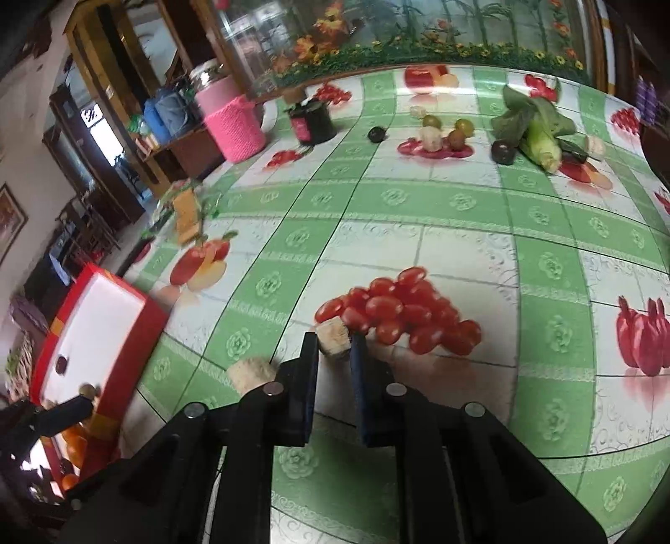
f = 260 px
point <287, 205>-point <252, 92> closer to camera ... point <287, 205>
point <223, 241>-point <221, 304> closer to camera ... point <221, 304>
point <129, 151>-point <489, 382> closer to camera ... point <489, 382>
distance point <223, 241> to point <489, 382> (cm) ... 24.8
